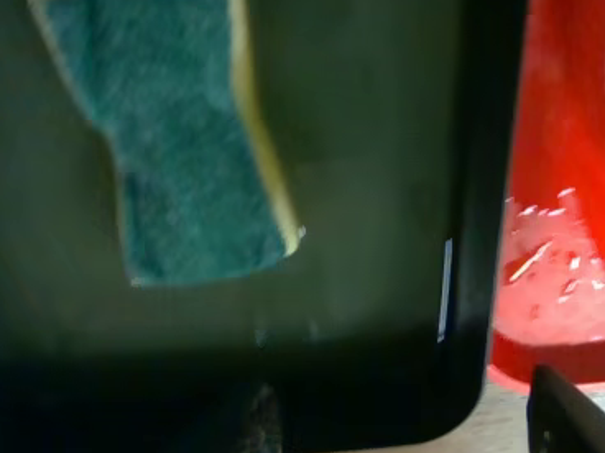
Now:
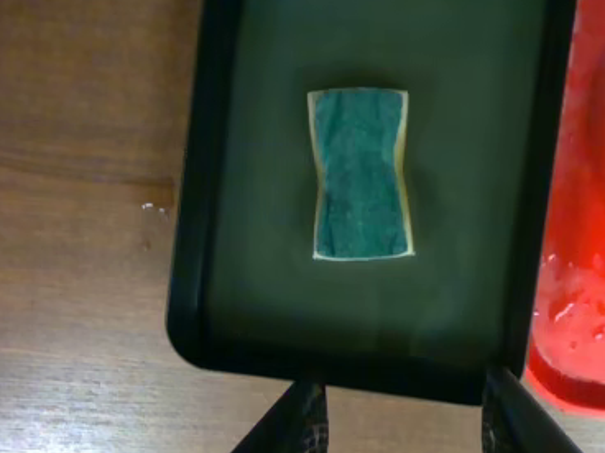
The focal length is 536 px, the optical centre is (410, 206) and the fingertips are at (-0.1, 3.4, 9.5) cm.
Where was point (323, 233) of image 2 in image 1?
[136, 247]
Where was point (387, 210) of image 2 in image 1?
[238, 196]
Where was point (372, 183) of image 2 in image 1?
[202, 155]
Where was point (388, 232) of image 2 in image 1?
[249, 231]
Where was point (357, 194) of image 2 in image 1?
[178, 182]
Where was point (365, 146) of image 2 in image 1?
[172, 93]
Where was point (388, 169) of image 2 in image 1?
[228, 121]
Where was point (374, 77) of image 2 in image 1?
out of view
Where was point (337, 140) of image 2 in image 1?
[116, 87]
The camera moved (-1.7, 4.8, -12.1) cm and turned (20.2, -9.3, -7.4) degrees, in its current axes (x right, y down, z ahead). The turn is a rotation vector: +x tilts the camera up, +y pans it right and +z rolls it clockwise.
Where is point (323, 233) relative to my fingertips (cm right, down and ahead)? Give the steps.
In image 1: (136, 247)
Lens distortion: small
Corrected for the turn = (136, 247) rotated by (-20.2, 9.3, 7.4) degrees = (207, 408)
Parallax in y = 408 - 233 = 175 px
Pixels from centre = 408 - 206 = 202 px
Depth = (focal length × move down - pixels from centre × move ahead) / parallax = (536 × 4.8 - 202 × (-12.1)) / 175 = (2572.8 - (-2444.2)) / 175 = 5017 / 175 = 28.7 cm
Right of the camera = (x - centre x) × depth / focal length = (323 - 410) × 28.7 / 536 = -4.7 cm
Down from the camera = (y - centre y) × depth / focal length = (233 - 206) × 28.7 / 536 = 1.4 cm
From the fingertips = (right, down, depth) - fingertips = (-4.7, 1.4, 28.7) - (-0.1, 3.4, 9.5) = (-4.6, -2.0, 19.2) cm
Is that point where the fingertips would close? no
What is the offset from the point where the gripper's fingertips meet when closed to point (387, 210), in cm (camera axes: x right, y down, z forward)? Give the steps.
In image 1: (238, 196)
Lens distortion: small
Corrected for the turn = (238, 196) rotated by (-20.2, 9.3, 7.4) degrees = (315, 371)
Parallax in y = 371 - 210 = 161 px
Pixels from centre = 371 - 206 = 165 px
Depth = (focal length × move down - pixels from centre × move ahead) / parallax = (536 × 4.8 - 165 × (-12.1)) / 161 = (2572.8 - (-1996.5)) / 161 = 4569.3 / 161 = 28.4 cm
Right of the camera = (x - centre x) × depth / focal length = (387 - 410) × 28.4 / 536 = -1.2 cm
Down from the camera = (y - centre y) × depth / focal length = (210 - 206) × 28.4 / 536 = 0.2 cm
From the fingertips = (right, down, depth) - fingertips = (-1.2, 0.2, 28.4) - (-0.1, 3.4, 9.5) = (-1.1, -3.2, 18.9) cm
Is that point where the fingertips would close? no
